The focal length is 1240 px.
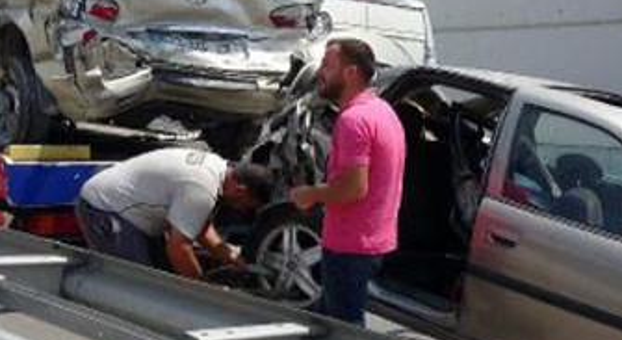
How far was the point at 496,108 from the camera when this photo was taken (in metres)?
6.07

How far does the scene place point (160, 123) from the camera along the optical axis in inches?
315

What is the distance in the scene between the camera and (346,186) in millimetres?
5027

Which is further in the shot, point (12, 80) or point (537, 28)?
point (537, 28)

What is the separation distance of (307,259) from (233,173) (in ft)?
1.82

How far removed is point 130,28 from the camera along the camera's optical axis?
7216mm

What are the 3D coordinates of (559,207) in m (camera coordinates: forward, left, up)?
(5.19, -1.05, -0.16)

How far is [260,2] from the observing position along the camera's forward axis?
7695 mm

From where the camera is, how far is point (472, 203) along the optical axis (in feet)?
19.9

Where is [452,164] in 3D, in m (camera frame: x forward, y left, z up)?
(6.41, -0.73, 0.03)

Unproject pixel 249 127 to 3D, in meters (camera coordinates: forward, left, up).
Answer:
(7.92, 0.39, 0.27)

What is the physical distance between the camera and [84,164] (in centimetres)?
719

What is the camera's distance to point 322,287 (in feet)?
18.3

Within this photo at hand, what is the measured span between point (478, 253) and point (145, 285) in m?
1.52

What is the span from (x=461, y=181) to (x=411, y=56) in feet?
17.3

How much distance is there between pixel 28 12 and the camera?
24.5 ft

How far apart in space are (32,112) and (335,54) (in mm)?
2855

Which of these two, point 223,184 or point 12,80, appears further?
point 12,80

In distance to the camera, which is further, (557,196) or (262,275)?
(262,275)

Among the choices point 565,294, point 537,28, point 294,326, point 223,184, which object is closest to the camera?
point 294,326

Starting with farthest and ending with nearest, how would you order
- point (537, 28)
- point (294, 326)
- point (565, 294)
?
point (537, 28) > point (565, 294) > point (294, 326)

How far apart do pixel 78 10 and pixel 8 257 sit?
2.36m

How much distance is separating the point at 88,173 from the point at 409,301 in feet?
7.59
